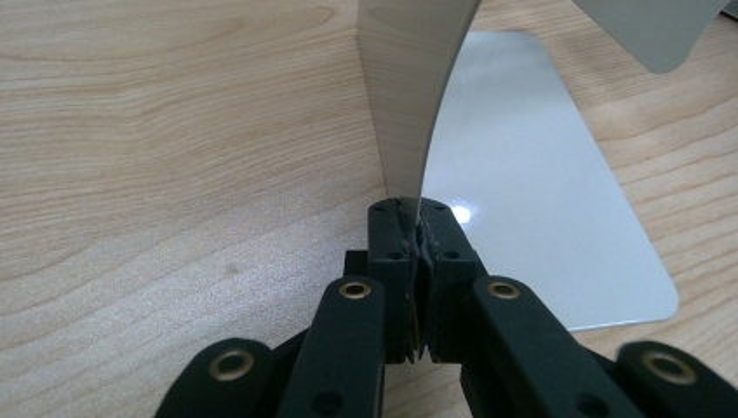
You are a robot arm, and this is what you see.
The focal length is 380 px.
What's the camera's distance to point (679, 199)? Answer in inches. 5.4
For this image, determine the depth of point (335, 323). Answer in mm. 61
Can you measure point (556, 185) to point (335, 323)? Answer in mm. 107
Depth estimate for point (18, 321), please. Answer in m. 0.094
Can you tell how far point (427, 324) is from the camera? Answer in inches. 3.1
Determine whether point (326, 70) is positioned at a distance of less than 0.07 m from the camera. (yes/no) no
